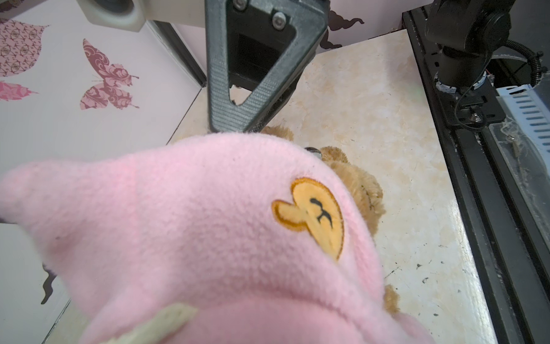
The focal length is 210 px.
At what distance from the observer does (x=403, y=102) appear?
0.384 meters

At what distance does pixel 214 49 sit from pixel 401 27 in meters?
0.698

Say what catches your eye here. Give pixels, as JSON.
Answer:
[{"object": "orange bear-face emblem", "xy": [313, 214]}]

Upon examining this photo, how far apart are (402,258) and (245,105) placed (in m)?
0.273

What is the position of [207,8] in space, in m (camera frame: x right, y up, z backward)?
(-0.032, 0.073, -0.096)

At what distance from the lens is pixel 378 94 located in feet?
1.376

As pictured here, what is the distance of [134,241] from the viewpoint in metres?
0.063

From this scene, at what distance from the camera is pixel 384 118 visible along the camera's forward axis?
383 mm

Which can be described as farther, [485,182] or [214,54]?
[485,182]

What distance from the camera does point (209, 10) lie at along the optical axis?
0.096 m

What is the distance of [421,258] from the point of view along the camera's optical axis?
0.830 ft

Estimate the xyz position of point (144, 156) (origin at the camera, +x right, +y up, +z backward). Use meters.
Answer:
(-0.044, 0.005, -0.071)

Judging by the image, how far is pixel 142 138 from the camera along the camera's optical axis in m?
0.659

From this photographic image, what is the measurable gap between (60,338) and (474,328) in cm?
66.2

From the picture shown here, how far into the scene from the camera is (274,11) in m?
0.103

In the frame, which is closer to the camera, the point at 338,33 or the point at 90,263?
the point at 90,263

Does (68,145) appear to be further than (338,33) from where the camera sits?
No

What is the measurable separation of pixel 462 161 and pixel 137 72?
0.857 m
